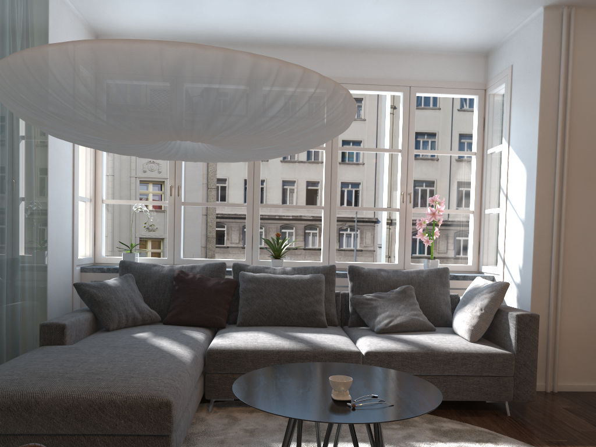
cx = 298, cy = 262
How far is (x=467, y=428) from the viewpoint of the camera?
2.98 m

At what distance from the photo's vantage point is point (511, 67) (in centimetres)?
416

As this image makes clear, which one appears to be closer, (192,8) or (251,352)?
(251,352)

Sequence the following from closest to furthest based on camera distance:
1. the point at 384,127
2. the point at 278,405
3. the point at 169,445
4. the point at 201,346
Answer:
the point at 278,405, the point at 169,445, the point at 201,346, the point at 384,127

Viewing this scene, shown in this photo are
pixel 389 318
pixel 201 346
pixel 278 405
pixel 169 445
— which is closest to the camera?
pixel 278 405

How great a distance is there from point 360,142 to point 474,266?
54470 mm

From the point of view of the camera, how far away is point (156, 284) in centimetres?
387

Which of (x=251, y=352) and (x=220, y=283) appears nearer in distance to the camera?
(x=251, y=352)

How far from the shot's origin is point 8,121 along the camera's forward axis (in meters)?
2.99

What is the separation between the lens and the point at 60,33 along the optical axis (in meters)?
3.71

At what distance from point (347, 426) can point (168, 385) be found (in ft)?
3.79

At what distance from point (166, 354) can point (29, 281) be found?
121cm

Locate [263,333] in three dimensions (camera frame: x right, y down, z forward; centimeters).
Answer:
(-23, 48, 346)

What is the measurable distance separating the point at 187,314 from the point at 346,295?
1.25 meters

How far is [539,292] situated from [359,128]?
55741 mm

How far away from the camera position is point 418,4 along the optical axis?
3705 mm

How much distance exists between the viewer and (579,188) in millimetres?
3766

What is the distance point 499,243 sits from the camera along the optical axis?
431 centimetres

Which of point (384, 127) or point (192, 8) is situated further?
point (384, 127)

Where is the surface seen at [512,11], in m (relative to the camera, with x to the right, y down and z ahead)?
(1.58, -1.84, 3.79)

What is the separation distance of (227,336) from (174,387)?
1.10 metres

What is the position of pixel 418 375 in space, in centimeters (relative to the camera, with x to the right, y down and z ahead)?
(75, 70, 319)

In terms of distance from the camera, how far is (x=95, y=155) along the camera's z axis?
4492 mm
